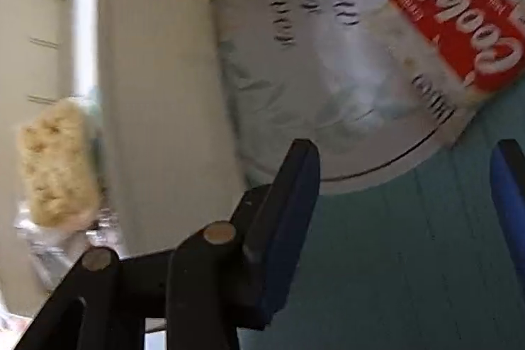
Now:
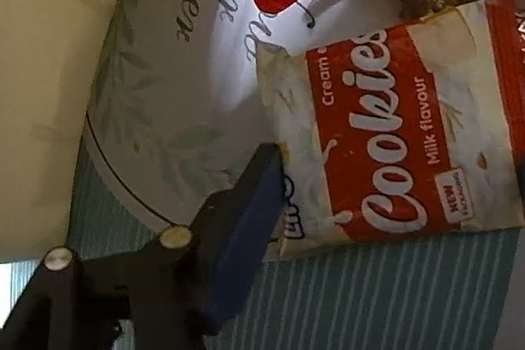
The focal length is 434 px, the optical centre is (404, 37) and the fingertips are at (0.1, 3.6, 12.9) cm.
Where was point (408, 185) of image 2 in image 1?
[496, 33]
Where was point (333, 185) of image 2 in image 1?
[452, 63]
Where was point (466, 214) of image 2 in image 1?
out of view
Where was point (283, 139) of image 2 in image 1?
[406, 56]
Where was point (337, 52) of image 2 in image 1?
out of view
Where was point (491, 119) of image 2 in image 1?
out of view
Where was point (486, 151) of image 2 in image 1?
out of view
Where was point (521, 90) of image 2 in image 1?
out of view
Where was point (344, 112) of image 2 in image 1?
[432, 16]
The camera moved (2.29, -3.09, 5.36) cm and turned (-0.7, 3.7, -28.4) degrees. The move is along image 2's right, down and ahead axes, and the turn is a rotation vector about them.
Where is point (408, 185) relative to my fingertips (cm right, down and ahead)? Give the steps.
In image 1: (496, 33)
Lens distortion: small
Corrected for the turn = (496, 33) rotated by (0.7, -3.7, 28.4) degrees = (460, 65)
Parallax in y = 65 − 185 = -120 px
Pixels from centre = 65 − 37 = 28 px
Depth = (focal length × move down − pixels from centre × move ahead) ÷ parallax = (434 × (-3.09) − 28 × 5.36) ÷ (-120) = (-1341.06 − 150.08) ÷ (-120) = -1491.14 ÷ (-120) = 12.4 cm
Right of the camera ≈ 0.1 cm
Down from the camera ≈ 4.4 cm
Offset = (right, down, depth) − fingertips = (0.1, 4.4, 12.4) − (0.1, 3.6, 12.9) = (0.0, 0.8, -0.5) cm
Between the fingers? yes
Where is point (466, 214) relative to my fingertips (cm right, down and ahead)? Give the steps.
In image 1: out of view, so can't triangulate
Estimated depth ≈ 11.5 cm
Right of the camera ≈ 1.8 cm
Down from the camera ≈ 5.0 cm
Offset = (right, down, depth) − fingertips = (1.8, 5.0, 11.5) − (0.1, 3.6, 12.9) = (1.7, 1.4, -1.4) cm
Between the fingers? yes
